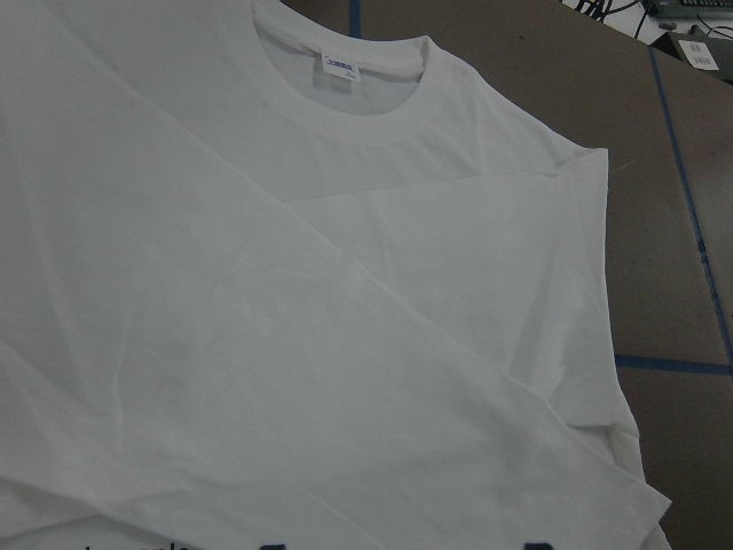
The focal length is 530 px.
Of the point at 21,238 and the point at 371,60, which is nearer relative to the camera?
the point at 21,238

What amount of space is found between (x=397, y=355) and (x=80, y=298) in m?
0.18

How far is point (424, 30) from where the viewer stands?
467 mm

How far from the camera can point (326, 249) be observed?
0.34m

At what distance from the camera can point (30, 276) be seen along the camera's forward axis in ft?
0.86

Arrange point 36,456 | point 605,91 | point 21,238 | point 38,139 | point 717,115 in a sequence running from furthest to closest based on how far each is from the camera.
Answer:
point 717,115 > point 605,91 > point 38,139 > point 21,238 > point 36,456

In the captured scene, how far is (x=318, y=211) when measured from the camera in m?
0.35

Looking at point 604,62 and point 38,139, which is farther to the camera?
point 604,62

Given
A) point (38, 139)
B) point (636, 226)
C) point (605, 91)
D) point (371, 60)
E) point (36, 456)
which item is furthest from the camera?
point (605, 91)

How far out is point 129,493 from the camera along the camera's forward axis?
251 mm

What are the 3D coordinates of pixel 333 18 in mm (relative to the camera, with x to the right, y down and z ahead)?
(-26, -205, 421)

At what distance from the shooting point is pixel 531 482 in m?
0.35

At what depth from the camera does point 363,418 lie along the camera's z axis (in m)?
0.32

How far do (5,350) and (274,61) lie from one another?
25.2cm

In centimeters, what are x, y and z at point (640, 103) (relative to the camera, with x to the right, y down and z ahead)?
(30.8, -19.6, 59.8)

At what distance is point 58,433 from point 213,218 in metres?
0.14

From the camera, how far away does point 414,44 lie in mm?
451

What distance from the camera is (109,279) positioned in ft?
0.92

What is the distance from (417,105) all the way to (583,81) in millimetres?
236

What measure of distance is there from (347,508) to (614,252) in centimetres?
33.9

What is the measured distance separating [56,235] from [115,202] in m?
0.04

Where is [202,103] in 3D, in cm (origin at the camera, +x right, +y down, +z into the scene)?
(-10.5, -11.1, 34.0)
